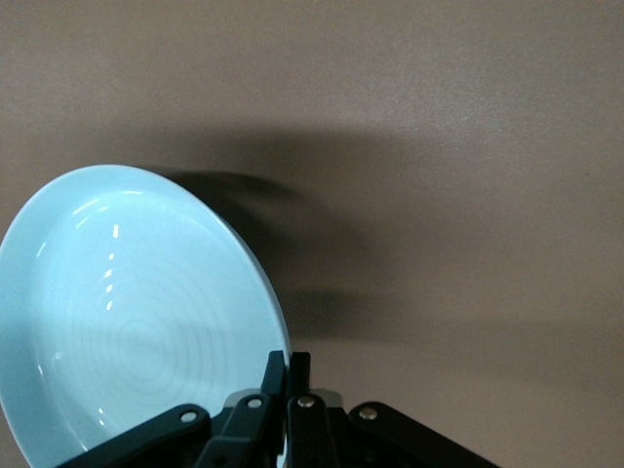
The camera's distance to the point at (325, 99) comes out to 180 millimeters.
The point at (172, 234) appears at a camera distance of 169 millimeters.
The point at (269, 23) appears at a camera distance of 175 millimeters.
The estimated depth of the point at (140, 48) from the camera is 185 millimeters.
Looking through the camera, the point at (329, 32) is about 173 millimeters away.
